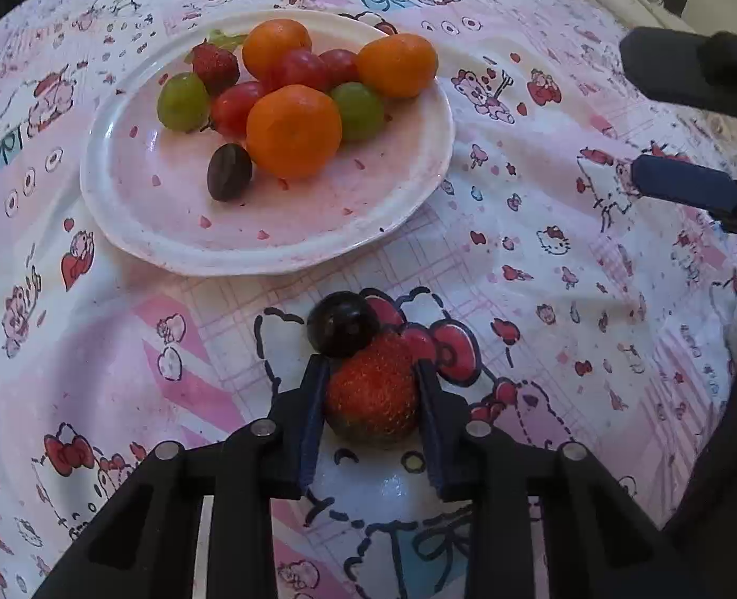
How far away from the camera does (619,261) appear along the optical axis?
14.7 centimetres

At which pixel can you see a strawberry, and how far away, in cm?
(371, 404), 9.6 cm

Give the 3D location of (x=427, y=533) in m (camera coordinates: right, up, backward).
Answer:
(0.021, -0.084, -0.093)

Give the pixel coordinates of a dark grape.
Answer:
[343,324]

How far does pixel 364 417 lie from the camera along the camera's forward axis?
0.095 m

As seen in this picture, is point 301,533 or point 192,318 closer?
point 301,533

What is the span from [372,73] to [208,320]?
0.452ft

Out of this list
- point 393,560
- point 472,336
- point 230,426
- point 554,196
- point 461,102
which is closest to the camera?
point 393,560

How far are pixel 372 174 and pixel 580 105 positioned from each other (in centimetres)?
19.2

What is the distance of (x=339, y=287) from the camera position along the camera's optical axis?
0.132 meters

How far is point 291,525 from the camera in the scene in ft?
0.308

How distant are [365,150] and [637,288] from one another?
17.8 centimetres

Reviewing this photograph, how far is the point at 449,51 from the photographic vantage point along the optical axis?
0.570 feet

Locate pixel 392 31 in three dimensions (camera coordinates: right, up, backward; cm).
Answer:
(1.7, 18.0, -16.5)

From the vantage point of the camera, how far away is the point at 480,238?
151mm

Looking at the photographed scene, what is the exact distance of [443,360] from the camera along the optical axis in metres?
0.130

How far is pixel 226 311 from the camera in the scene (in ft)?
0.395

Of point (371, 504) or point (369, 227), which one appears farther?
point (369, 227)

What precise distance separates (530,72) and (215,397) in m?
0.291
